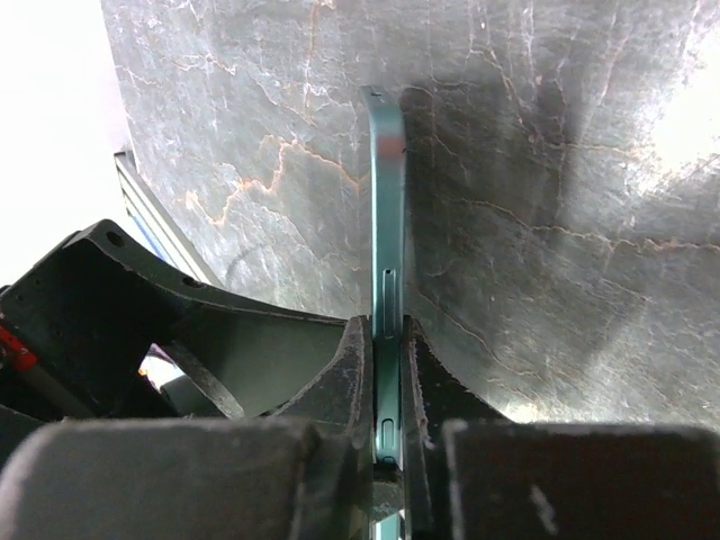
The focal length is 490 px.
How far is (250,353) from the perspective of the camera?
0.20m

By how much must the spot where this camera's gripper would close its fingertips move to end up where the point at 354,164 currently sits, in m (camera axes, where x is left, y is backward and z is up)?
(0.011, -0.045, 0.060)

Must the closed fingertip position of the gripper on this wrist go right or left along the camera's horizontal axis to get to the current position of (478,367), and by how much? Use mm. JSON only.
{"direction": "right", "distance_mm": 35}

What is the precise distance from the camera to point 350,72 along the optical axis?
176 millimetres

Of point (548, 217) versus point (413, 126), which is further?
point (413, 126)

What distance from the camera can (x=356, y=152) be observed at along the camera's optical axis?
19.1cm

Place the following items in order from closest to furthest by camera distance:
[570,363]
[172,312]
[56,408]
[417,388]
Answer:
1. [417,388]
2. [570,363]
3. [56,408]
4. [172,312]

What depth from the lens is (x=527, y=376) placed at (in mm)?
157

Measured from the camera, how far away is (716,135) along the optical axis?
3.57 inches

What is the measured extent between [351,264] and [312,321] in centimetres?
3.8

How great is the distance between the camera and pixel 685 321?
108 mm

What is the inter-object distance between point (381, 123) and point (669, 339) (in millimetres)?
87

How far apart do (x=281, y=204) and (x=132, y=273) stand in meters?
0.09

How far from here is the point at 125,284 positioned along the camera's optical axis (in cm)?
18.6

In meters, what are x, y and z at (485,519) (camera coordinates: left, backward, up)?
(-0.008, -0.030, -0.016)

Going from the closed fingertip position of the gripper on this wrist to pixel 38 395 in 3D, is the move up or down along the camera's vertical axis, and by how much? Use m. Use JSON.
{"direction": "down", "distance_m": 0.022}

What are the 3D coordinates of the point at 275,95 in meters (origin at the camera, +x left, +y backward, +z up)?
(0.039, -0.225, 0.080)

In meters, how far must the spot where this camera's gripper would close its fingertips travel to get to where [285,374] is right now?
0.07

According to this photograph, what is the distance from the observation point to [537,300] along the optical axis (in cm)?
14.3

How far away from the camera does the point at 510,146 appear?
13.1 centimetres

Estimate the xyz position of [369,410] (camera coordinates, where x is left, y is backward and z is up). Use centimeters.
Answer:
(-0.2, -8.0, -2.3)

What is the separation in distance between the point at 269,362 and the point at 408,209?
85mm

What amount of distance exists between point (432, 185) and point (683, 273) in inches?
3.20

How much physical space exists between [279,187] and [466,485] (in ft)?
0.77

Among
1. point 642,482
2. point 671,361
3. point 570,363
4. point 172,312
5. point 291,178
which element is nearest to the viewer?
point 642,482

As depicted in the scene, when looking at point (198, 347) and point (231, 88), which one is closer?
point (198, 347)

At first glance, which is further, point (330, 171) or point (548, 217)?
point (330, 171)
